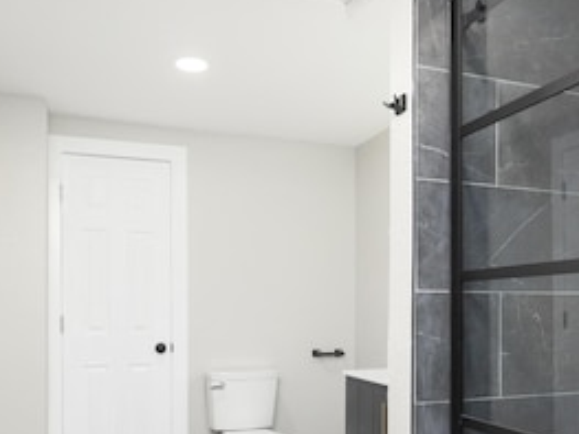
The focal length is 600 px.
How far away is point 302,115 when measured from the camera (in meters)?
3.55

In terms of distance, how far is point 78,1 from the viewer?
237cm

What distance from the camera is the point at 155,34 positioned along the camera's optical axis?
261 centimetres

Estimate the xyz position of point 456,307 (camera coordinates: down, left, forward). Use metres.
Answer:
(0.26, -0.47, 1.63)

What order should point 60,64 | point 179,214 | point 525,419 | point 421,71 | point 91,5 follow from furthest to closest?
1. point 179,214
2. point 60,64
3. point 91,5
4. point 421,71
5. point 525,419

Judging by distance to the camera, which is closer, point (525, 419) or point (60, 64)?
point (525, 419)

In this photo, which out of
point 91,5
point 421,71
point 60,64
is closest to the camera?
point 421,71

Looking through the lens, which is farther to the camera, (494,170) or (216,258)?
(216,258)

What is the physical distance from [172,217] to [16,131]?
3.10 feet

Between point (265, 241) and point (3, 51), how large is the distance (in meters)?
1.78

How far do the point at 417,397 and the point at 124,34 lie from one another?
6.17ft

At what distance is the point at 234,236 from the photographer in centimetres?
385

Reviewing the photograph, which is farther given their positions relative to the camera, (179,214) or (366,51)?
(179,214)

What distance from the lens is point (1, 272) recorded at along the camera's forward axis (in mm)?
3112

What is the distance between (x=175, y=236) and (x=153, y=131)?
0.64m

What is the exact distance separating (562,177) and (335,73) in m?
1.59

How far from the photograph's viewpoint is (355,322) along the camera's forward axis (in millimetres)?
3999

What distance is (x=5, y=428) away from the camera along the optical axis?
300cm

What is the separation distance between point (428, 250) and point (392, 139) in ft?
1.20

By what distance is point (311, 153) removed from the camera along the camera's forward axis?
4091 mm

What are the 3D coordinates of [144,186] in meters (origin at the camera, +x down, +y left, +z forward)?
(-0.16, 0.86, 3.71)

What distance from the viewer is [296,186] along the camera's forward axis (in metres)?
4.02

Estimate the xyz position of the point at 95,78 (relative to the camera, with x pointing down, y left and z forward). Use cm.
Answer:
(-63, 91, 304)
